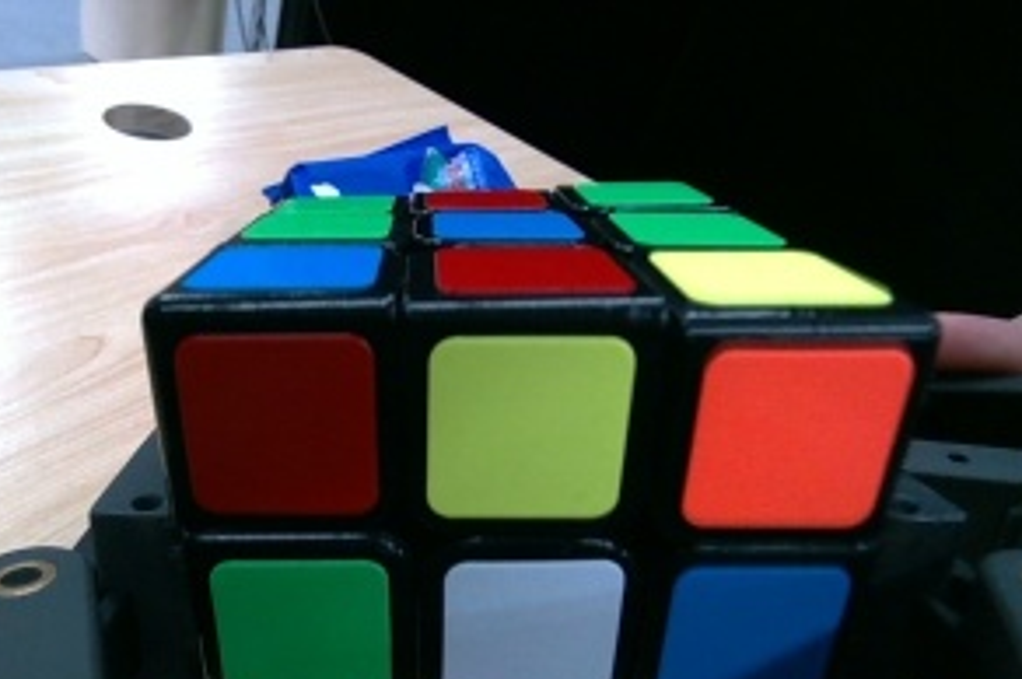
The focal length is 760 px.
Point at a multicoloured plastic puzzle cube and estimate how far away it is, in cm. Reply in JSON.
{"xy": [537, 400], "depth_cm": 6.1}
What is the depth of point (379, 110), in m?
0.543
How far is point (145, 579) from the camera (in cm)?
7.6
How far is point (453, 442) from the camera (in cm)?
6.3
